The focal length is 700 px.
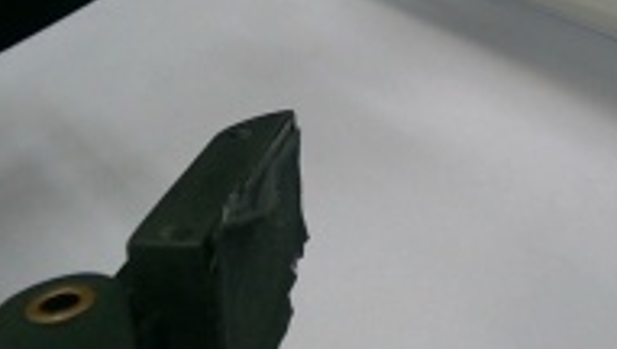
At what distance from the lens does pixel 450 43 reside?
360 millimetres

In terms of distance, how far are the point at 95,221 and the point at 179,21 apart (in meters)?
0.165

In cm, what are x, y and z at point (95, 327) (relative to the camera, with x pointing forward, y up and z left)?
(6.9, -1.4, 1.9)

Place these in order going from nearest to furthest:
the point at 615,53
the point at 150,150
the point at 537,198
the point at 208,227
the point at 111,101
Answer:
the point at 208,227
the point at 537,198
the point at 615,53
the point at 150,150
the point at 111,101

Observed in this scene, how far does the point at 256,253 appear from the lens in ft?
0.274

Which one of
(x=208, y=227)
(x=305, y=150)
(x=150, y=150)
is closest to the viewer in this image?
(x=208, y=227)

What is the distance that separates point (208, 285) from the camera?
73 millimetres

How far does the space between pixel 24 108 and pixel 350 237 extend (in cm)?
25.9

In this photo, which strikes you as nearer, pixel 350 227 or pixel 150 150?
pixel 350 227

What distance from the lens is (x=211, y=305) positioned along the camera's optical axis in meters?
0.073

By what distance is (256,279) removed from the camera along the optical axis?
83 mm

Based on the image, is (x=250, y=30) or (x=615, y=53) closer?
(x=615, y=53)

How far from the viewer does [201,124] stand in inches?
15.42

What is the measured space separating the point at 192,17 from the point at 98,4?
3.71 inches

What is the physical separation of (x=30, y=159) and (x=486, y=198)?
0.265 m

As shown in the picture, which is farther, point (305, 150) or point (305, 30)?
point (305, 30)

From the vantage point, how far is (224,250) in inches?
2.94

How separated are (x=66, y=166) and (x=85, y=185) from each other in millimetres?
26

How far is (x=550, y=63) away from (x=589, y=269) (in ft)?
0.390

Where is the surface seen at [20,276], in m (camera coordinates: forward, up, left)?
(0.360, -0.046, 0.130)

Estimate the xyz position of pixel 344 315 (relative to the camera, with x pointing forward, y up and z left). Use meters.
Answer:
(0.273, -0.053, -0.015)

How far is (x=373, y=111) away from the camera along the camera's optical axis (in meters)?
0.348

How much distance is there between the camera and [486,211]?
0.915ft
